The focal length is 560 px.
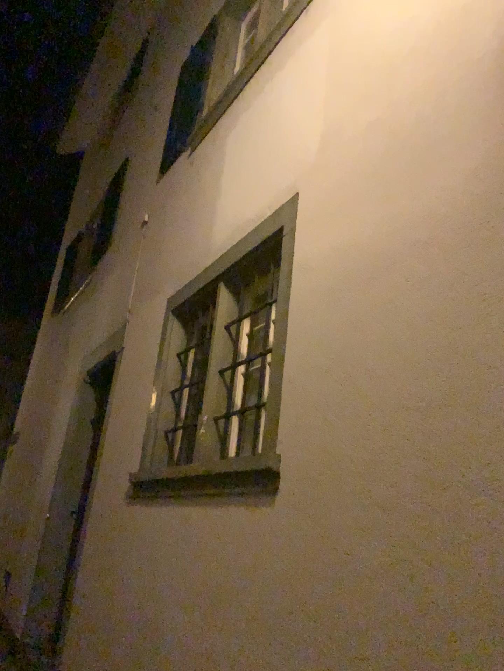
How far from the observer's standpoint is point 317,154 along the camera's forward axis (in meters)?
2.74

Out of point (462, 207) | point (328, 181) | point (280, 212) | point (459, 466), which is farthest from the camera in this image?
point (280, 212)

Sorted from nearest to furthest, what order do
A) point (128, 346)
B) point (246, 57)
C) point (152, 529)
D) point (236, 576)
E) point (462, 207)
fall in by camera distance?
1. point (462, 207)
2. point (236, 576)
3. point (152, 529)
4. point (246, 57)
5. point (128, 346)

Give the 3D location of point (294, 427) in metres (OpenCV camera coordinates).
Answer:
(0.18, 0.41, 2.33)

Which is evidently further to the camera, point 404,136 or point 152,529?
point 152,529

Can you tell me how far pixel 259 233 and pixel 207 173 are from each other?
1.49m

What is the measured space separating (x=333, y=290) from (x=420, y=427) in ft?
2.62

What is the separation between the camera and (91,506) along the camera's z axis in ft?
15.7

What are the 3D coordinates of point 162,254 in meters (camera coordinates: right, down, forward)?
(-0.78, -0.66, 4.95)

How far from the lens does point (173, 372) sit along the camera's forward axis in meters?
4.10

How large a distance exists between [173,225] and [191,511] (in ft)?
8.99

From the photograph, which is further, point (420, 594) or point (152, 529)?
point (152, 529)

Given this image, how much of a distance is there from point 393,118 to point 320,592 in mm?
1805

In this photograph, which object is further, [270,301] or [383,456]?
[270,301]

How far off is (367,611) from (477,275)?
1.05 meters

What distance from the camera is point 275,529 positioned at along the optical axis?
2.23 m

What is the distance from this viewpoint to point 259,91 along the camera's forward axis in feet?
12.5

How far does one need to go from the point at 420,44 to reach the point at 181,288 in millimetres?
2287

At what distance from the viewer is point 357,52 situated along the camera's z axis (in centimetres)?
267

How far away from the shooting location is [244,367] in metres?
3.11

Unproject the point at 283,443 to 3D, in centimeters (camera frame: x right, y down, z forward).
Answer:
(14, 49, 238)

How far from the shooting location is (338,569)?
1.84 meters

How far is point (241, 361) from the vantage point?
3158 millimetres
